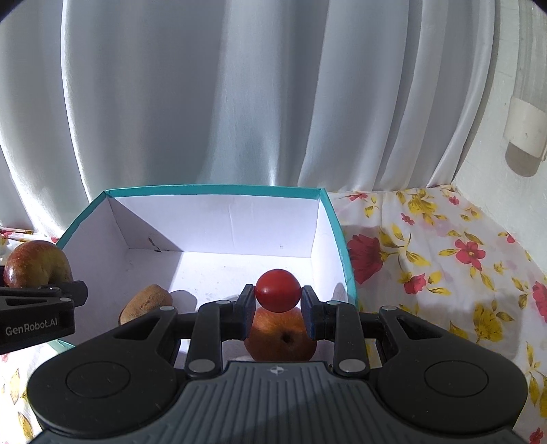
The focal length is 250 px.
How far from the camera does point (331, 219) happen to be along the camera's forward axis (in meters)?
0.236

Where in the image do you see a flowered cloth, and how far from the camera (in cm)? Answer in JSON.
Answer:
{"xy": [444, 259], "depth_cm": 33.0}

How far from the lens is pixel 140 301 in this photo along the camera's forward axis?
0.782 feet

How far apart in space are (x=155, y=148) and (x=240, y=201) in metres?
0.155

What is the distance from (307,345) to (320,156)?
0.291 metres

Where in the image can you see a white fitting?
(525, 133)

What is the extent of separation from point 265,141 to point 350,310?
0.311 m

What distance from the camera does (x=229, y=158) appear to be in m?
0.366

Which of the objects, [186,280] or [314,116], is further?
[314,116]

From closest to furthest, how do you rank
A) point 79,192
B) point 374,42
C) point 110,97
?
point 110,97, point 374,42, point 79,192

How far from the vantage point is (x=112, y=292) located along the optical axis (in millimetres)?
285

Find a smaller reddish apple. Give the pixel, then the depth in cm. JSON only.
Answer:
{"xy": [282, 335], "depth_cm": 20.6}

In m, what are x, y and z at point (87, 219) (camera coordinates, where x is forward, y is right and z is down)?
(0.259, -0.241, -0.013)

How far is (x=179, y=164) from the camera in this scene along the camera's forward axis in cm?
35.0

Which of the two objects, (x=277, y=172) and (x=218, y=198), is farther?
(x=277, y=172)

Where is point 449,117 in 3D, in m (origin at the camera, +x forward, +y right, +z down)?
(0.384, 0.340, -0.224)

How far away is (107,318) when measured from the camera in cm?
25.4

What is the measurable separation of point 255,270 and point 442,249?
0.971 ft

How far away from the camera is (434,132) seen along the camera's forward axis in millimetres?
406

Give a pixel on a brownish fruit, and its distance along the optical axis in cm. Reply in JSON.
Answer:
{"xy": [147, 303], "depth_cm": 23.8}

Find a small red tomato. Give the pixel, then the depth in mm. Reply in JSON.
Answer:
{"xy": [277, 289], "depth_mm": 133}

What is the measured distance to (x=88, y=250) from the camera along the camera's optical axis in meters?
0.260
